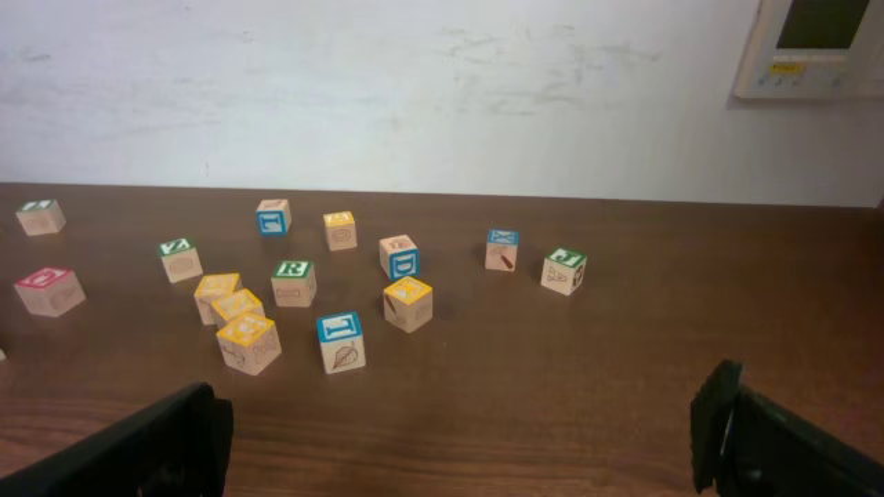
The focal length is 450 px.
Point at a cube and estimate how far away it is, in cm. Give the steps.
Location: (50, 290)
Edge pixels: (40, 271), (61, 313)
Span in pixels = √((61 − 40)² + (313 − 271)²) = 47 px
Real span ≈ 4.1 cm
Distance from the camera = focal length × real span / span in pixels = 450 × 4.1 / 47 = 39.3 cm
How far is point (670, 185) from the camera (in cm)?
60.3
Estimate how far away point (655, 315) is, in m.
0.40
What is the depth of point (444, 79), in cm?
55.1
